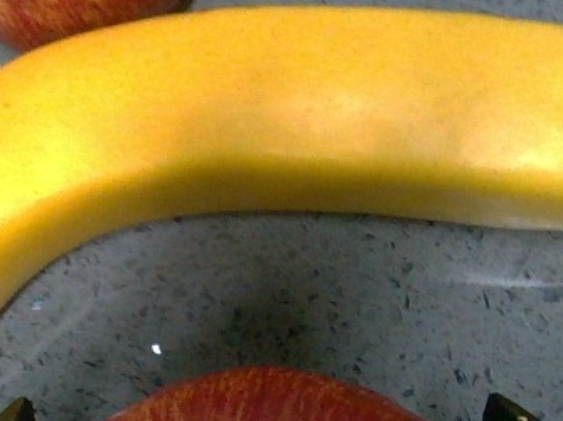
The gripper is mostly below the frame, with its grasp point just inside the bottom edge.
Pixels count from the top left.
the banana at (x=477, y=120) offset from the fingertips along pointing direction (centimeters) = 3.2
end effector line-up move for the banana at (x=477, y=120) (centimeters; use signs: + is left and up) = (-4.0, +3.4)
